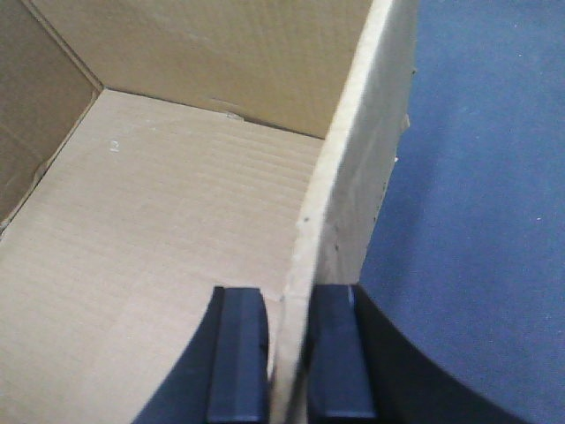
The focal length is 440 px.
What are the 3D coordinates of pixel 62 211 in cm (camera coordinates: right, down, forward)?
(-17.5, 1.1, 35.1)

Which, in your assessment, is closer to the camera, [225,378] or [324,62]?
[225,378]

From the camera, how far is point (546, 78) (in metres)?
0.585

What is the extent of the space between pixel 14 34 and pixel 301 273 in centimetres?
33.6

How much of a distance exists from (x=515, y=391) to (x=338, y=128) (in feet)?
1.331

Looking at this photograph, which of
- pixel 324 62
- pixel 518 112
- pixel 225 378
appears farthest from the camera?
pixel 518 112

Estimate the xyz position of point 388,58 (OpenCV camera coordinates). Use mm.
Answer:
(30, -39, 123)

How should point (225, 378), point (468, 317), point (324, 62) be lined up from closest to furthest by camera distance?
point (225, 378) → point (324, 62) → point (468, 317)

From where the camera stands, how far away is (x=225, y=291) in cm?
10.1

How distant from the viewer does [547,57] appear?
60.3 cm

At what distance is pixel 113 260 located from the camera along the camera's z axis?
1.046 ft

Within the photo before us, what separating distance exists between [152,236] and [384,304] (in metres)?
0.253

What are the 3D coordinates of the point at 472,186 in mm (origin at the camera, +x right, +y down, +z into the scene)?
(226, -13, 519)

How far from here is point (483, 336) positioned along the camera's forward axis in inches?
16.87

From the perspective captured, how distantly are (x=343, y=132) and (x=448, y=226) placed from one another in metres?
0.436

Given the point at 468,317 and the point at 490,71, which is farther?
the point at 490,71

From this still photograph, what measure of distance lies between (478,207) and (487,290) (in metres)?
0.100

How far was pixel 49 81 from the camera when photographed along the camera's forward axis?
35.7cm

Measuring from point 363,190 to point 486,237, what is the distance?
0.395 meters

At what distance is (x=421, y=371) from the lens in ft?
0.236

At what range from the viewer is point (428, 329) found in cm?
44.1

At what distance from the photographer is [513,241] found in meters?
0.472

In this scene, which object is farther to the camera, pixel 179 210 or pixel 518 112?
pixel 518 112
